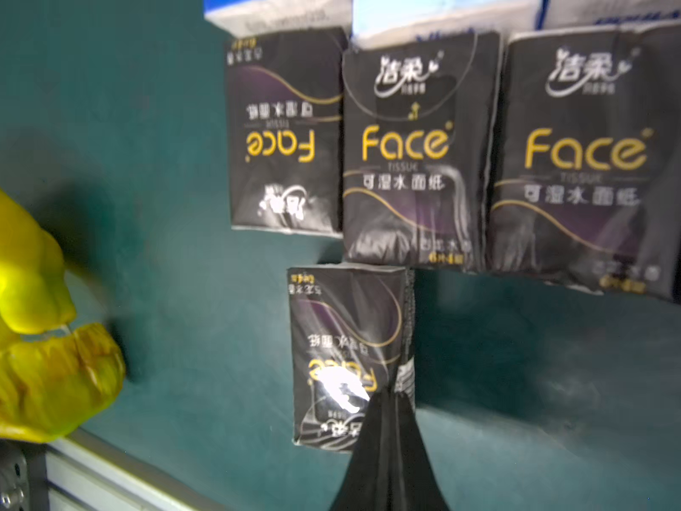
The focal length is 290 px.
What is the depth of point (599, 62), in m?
0.070
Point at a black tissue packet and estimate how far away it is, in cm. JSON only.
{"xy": [421, 89], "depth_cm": 8.2}
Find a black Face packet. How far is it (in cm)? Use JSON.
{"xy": [605, 93], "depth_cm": 7.1}
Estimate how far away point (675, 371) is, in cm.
9.3
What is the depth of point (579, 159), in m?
0.074
